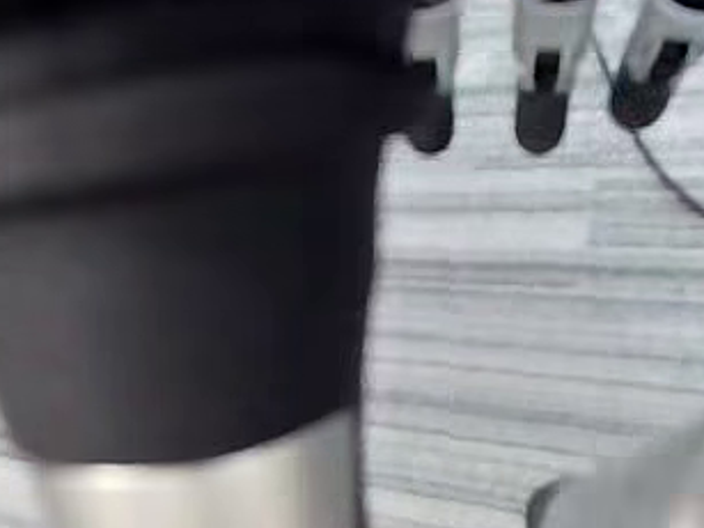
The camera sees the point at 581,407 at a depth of 48.4 centimeters.
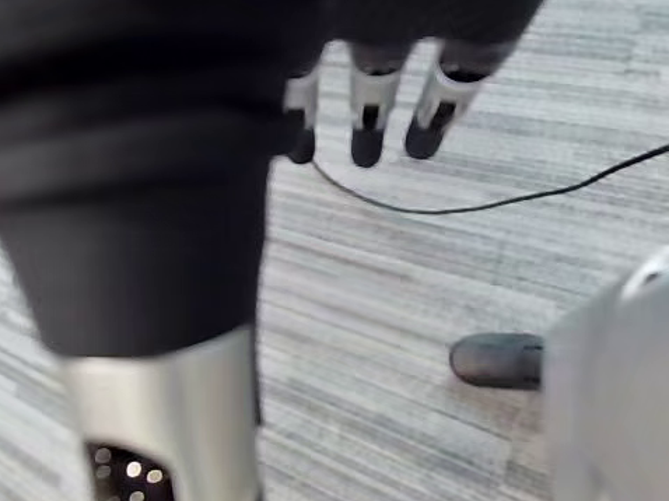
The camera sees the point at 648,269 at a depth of 21.6 centimeters.
